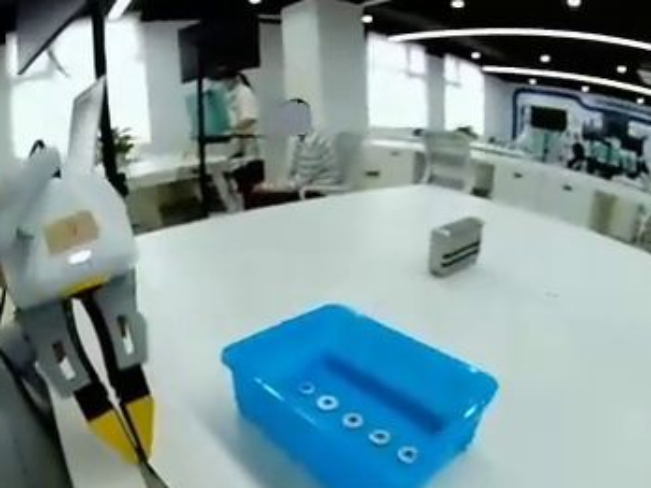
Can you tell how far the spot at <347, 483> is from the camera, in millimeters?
Its depth is about 195 millimeters.
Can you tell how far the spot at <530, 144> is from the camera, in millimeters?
Its depth is about 4820 millimeters.
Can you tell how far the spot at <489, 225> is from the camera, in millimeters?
Its depth is about 845 millimeters.
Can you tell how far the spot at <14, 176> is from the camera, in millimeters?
Its depth is about 140 millimeters.
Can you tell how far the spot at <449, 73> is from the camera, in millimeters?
Its depth is about 5937 millimeters.
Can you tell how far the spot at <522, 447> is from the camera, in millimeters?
Its depth is about 241 millimeters.
